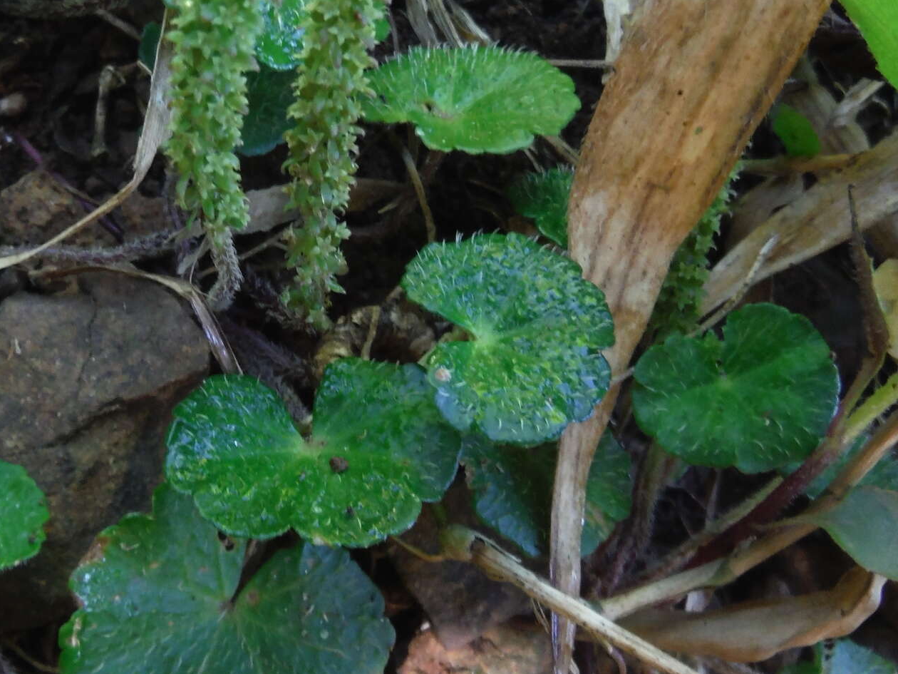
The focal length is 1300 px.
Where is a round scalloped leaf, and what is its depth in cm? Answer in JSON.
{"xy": [218, 653], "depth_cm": 17.9}
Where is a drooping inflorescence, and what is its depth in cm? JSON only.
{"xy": [343, 21], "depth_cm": 15.7}
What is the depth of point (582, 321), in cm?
18.1
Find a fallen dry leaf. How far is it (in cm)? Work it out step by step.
Location: (762, 623)
Endpoints: (626, 625), (876, 603)
Size in pixels = √((876 − 626)² + (625 − 603)²) = 251 px
Physical size ≈ 3.9 cm
Depth = focal length × physical size / size in pixels = 1300 × 3.9 / 251 = 20.2 cm
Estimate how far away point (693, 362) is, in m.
0.198
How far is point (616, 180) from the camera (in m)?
0.191
